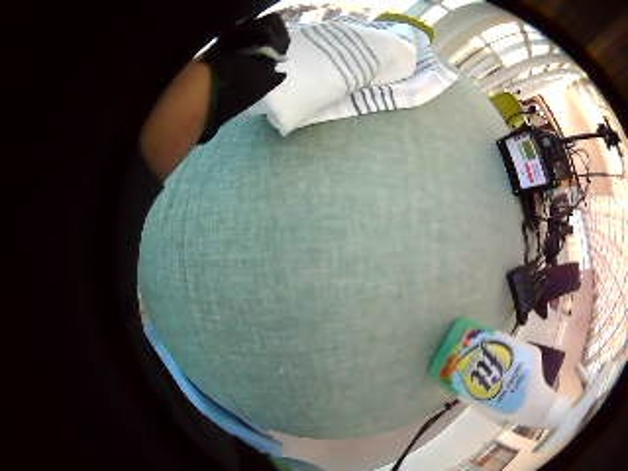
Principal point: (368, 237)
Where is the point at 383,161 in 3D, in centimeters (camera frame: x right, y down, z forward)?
(1.4, -6.8, 13.5)

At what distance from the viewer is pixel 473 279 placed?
158 millimetres

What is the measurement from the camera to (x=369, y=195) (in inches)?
5.05

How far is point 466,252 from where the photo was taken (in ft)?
0.52

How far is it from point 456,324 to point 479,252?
0.295 ft

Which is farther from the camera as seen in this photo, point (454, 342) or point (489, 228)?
point (489, 228)

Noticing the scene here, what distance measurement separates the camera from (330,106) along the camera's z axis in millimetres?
110

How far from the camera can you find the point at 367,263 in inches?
4.83

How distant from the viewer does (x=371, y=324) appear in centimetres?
11.9

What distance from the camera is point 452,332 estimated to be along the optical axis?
0.14 m

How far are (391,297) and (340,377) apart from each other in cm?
8.9

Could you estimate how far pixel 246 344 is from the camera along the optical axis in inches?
3.37

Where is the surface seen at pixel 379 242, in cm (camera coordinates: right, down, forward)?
(0.9, 0.4, 12.7)

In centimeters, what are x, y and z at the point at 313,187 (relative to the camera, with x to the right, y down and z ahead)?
(-4.2, -3.8, 11.5)

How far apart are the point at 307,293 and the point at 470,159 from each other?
0.25 metres

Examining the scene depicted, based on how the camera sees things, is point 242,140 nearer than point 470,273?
Yes

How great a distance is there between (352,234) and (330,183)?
0.143 feet

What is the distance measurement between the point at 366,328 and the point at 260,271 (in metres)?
0.09

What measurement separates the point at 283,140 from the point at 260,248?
0.09 m

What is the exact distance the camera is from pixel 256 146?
10.1cm
